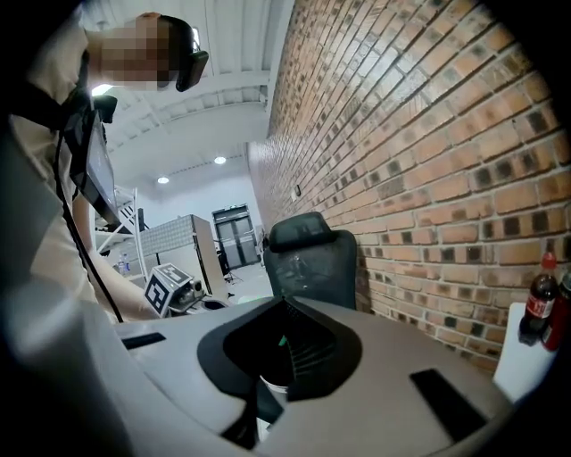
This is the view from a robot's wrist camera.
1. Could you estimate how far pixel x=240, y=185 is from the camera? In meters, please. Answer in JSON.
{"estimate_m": 5.725}
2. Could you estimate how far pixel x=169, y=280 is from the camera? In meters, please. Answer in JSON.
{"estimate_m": 0.185}
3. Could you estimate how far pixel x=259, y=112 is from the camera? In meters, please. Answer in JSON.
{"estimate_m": 1.403}
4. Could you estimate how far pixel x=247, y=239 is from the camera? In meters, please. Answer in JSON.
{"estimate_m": 5.720}
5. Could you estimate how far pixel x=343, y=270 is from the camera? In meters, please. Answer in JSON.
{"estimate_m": 0.578}
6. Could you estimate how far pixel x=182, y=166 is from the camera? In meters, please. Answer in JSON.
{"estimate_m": 4.964}
